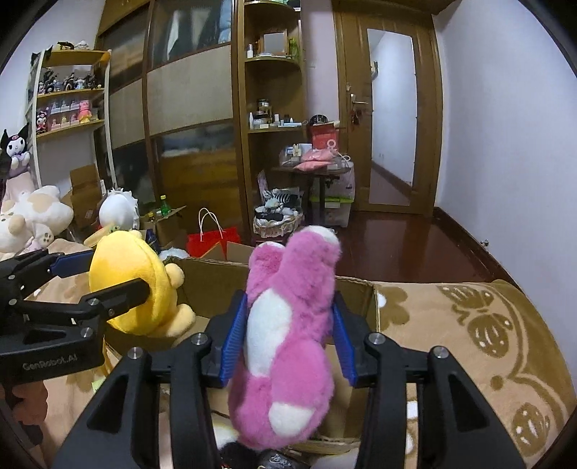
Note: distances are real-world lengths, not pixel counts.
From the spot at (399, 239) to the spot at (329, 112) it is 1.081 m.
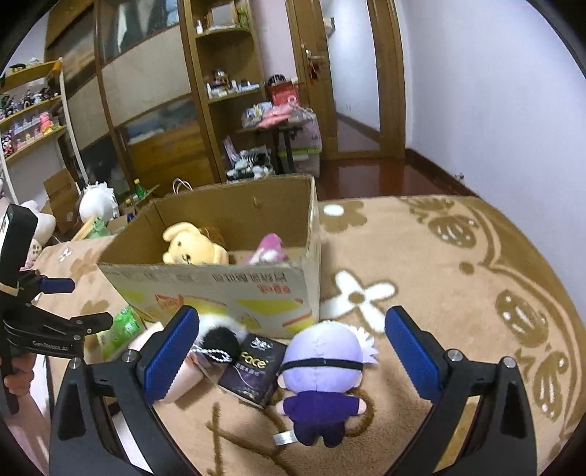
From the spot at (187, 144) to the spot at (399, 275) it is 1.412 m.
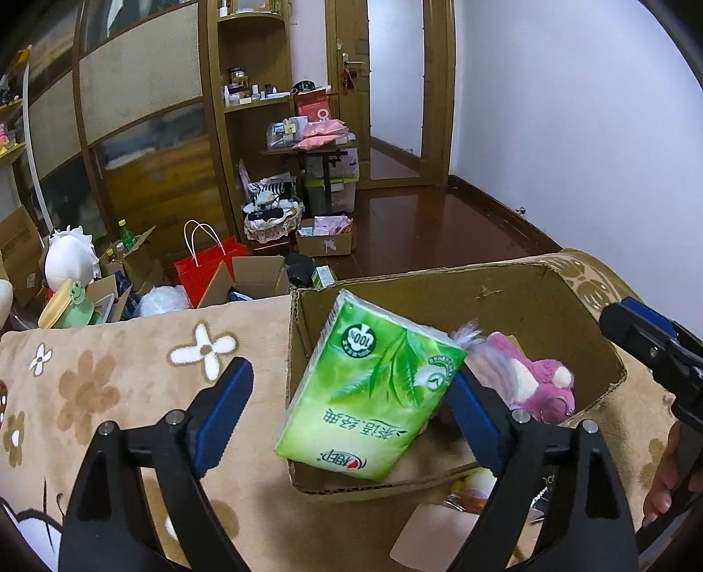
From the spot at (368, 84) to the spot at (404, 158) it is 0.628 m.
